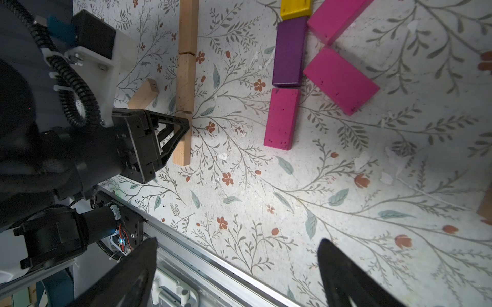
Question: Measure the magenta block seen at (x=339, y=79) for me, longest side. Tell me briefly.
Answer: close to 2.3 inches

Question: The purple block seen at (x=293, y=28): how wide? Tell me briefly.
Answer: Maybe 1.1 inches.

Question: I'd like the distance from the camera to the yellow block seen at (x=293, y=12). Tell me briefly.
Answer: Its depth is about 6.8 inches.

